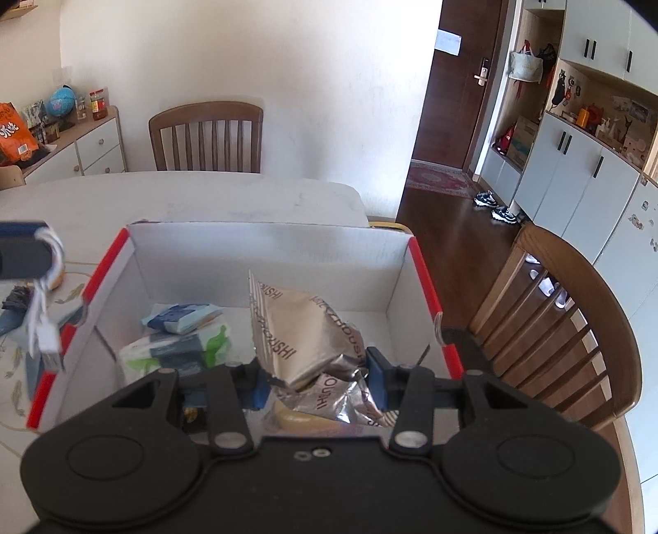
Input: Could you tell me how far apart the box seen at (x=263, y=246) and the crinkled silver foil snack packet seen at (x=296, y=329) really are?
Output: 16.0 centimetres
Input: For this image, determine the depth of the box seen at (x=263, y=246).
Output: 27.2 centimetres
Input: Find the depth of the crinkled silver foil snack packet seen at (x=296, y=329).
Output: 12.5 centimetres
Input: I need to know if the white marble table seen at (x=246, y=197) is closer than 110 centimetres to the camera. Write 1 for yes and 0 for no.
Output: 1
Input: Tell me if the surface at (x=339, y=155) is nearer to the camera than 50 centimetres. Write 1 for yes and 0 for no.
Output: 0
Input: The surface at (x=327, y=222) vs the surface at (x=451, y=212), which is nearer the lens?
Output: the surface at (x=327, y=222)
